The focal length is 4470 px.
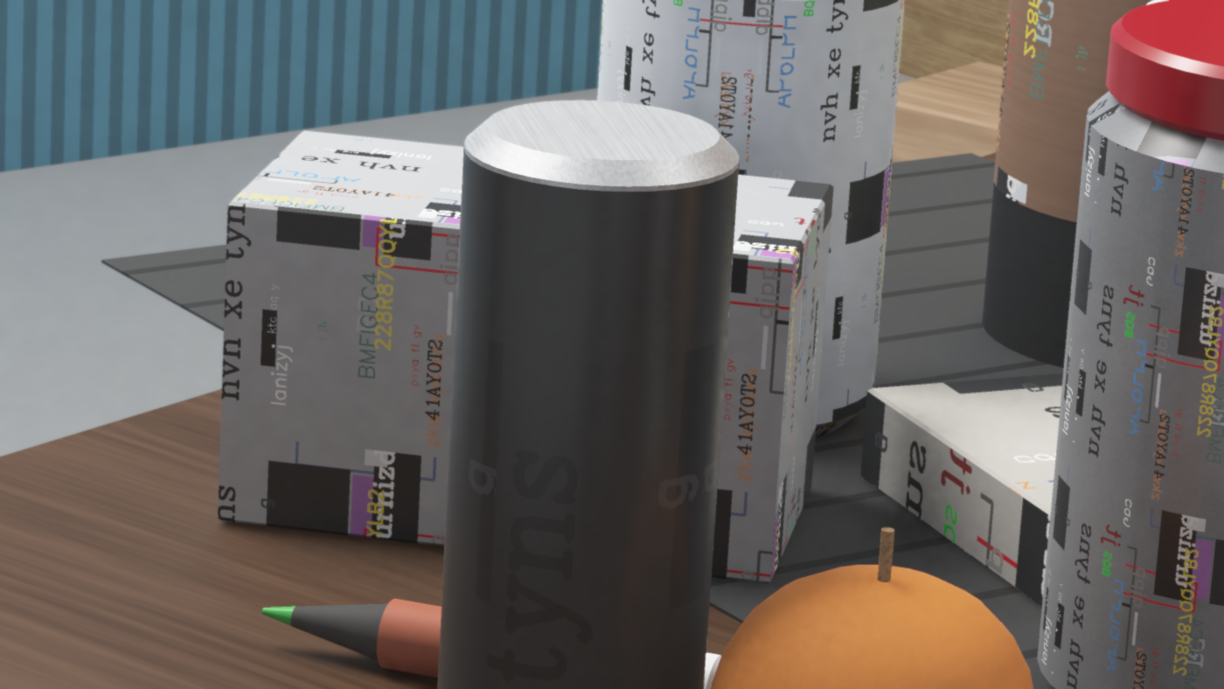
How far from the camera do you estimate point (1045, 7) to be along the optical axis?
3.813 ft

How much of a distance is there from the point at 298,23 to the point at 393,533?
155.17 inches

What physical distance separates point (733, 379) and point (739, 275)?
24 millimetres

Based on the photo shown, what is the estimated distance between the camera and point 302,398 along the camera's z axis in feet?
3.331

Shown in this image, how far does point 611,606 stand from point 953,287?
402 mm

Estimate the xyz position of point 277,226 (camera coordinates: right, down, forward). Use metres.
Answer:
(-0.075, -0.027, 1.004)

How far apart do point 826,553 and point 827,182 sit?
101 millimetres

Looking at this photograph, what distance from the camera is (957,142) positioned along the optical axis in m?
2.294

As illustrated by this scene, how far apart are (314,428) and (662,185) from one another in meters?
0.201

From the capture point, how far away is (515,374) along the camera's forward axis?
850 millimetres

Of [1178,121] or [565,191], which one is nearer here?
[565,191]

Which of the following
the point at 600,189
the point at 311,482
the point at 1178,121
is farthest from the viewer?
the point at 311,482

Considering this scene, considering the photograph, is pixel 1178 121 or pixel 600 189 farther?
pixel 1178 121

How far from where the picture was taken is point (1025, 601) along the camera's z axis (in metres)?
1.007

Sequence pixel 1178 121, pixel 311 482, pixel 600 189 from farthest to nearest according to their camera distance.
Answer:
pixel 311 482, pixel 1178 121, pixel 600 189

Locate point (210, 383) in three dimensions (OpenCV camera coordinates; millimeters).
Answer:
(-367, 36, 4085)

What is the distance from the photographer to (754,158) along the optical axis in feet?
3.526

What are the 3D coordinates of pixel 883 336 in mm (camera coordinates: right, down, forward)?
(73, -2, 1197)

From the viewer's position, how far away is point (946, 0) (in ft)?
17.415

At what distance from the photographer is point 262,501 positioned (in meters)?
1.024

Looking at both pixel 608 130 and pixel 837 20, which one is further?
pixel 837 20

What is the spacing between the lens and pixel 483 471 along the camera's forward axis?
860 mm

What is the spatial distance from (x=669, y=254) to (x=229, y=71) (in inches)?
160.56
